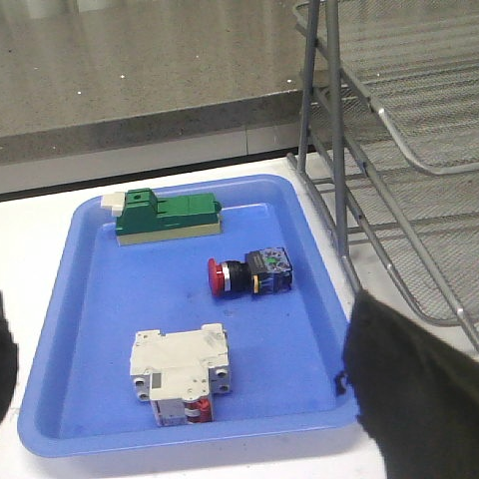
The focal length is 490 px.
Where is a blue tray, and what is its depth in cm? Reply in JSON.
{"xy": [115, 291], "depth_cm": 49.8}
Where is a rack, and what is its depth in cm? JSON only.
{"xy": [405, 124], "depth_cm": 38.5}
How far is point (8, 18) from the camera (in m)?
1.11
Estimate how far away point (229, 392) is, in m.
0.39
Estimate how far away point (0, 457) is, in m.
0.37
